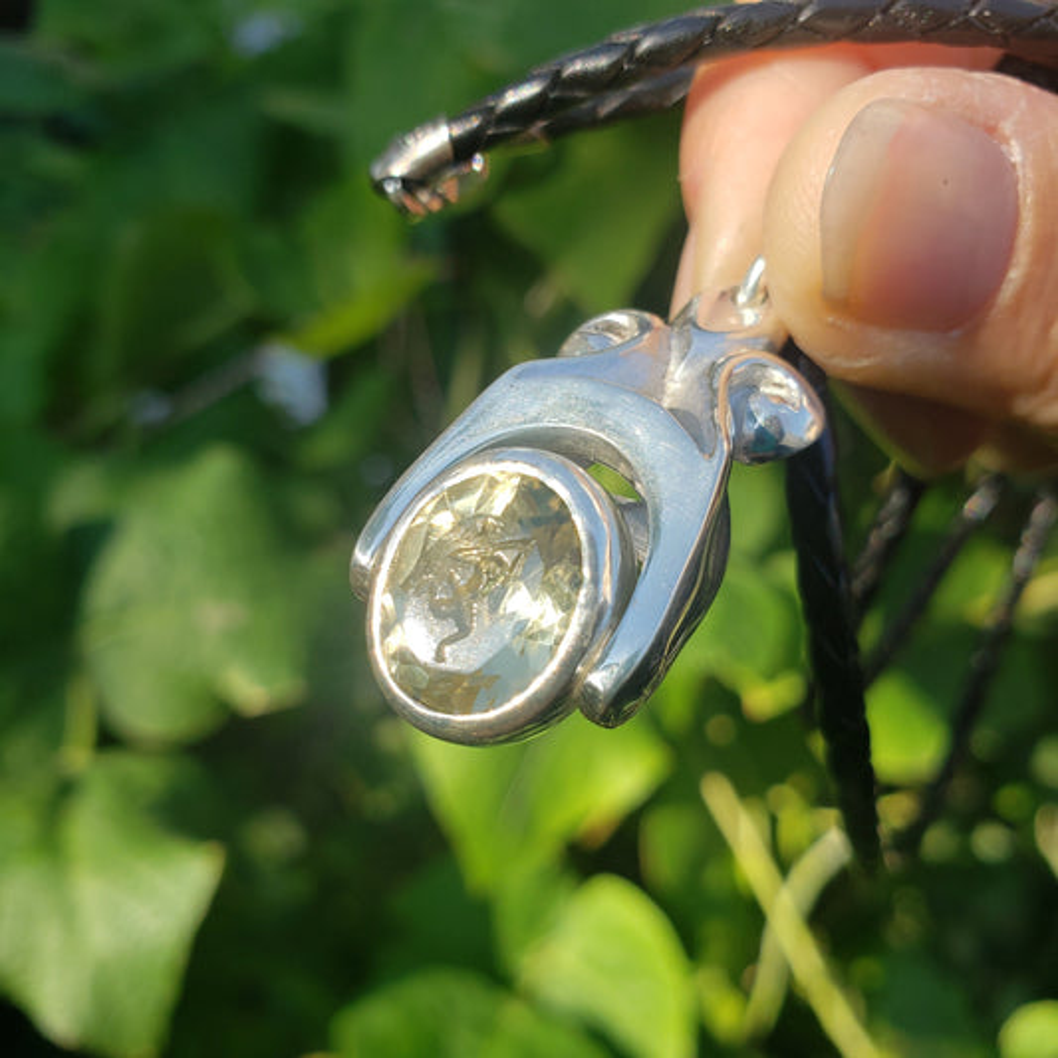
the black braided cord located at (830, 628) depth from viewpoint (centimeters): 12.4
dist the oval cut gemstone located at (479, 592) to the silver pendant located at (562, 544) (centimeters): 0.6
the oval cut gemstone located at (479, 592) depth value (centimeters): 11.0
the bezel setting located at (580, 620) camera depth (centimeters): 10.5
range to point (622, 431) (centimeters): 11.4
Euclidean distance the black braided cord located at (830, 628) to the bezel setting located at (580, 620) (centimeters): 2.6
camera depth of point (818, 614) (centimeters): 12.4
sensor-to-point (820, 288) distance (centimeters): 12.2
